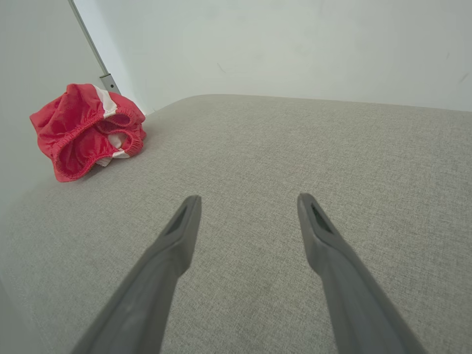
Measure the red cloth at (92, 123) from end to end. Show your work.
Actual span ≈ 14.2 cm
Endpoints: (38, 146), (135, 105)
Span in the image = sqrt((135 - 38)^2 + (146 - 105)^2) = 105 px
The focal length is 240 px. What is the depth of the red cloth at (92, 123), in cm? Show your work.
Depth = focal length * actual span / span in the image = 240 * 14.2 / 105 = 32.5 cm
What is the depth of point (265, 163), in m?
0.27
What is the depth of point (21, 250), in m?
0.29
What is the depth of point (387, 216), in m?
0.18
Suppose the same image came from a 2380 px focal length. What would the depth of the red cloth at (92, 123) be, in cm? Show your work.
Depth = focal length * actual span / span in the image = 2380 * 14.2 / 105 = 321.9 cm
